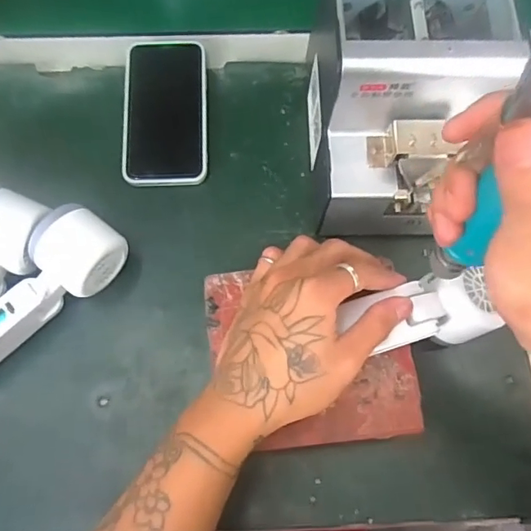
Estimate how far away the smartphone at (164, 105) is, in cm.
45.8
